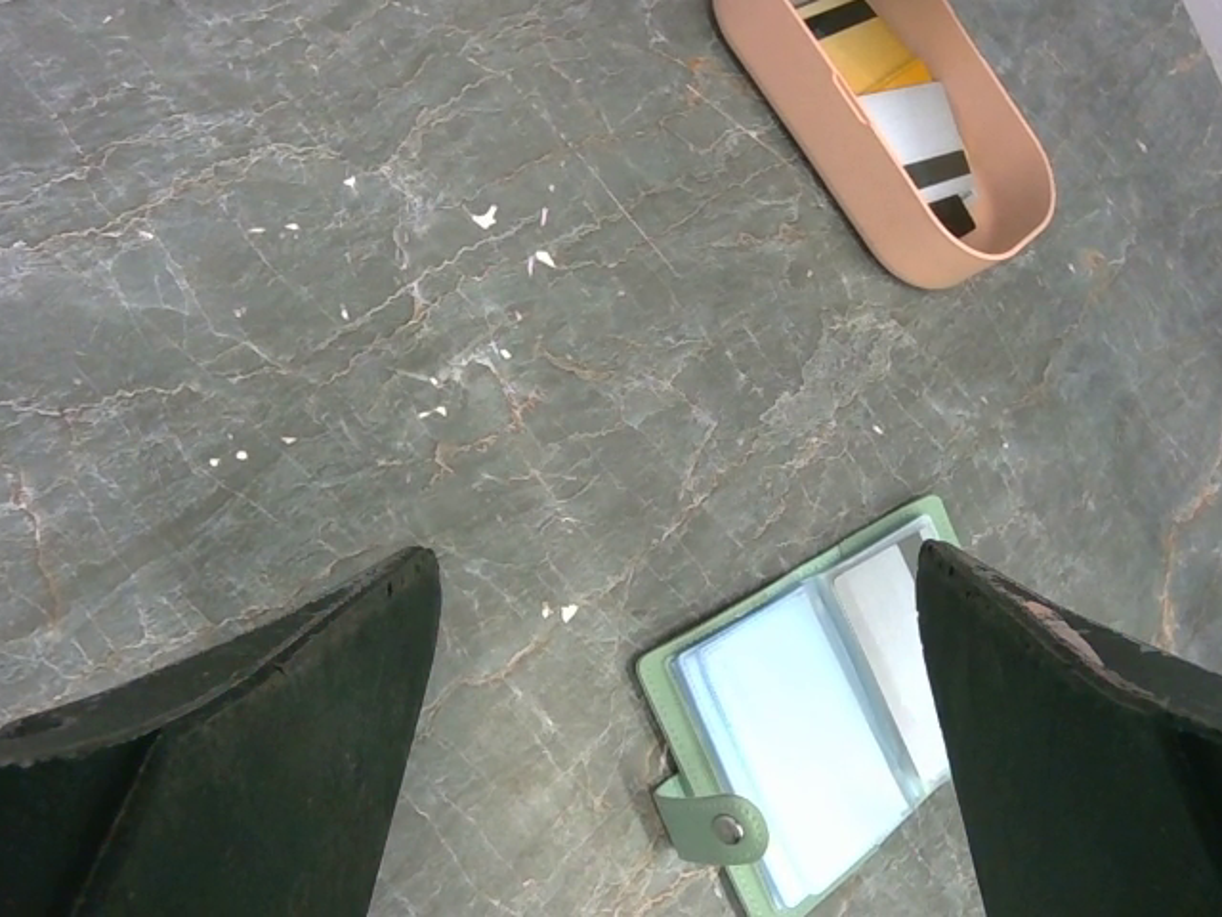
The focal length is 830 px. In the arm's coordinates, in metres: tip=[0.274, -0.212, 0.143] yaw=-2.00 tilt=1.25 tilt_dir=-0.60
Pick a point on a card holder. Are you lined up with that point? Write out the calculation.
Card holder: pixel (787, 692)
Going straight down, the gripper lands at: (493, 641)
Offset right in the image ≈ 0.105 m
Offset up in the image ≈ -0.015 m
Image right, in the arm's axes = (cos(yaw), sin(yaw)) = (cos(-2.00), sin(-2.00)) = (-0.416, -0.909)
Image up, in the arm's axes = (-sin(yaw), cos(yaw)) = (0.909, -0.416)
Move = offset right × image right + offset up × image up = 0.105 × (-0.416, -0.909) + (-0.015) × (0.909, -0.416) = (-0.057, -0.089) m
Target = tip + move = (0.274, -0.212) + (-0.057, -0.089) = (0.217, -0.301) m
Distance to move = √((-0.057)² + (-0.089)²) = 0.106 m
Lined up (within 0.02 m)? 0.106 ≥ 0.02, so no
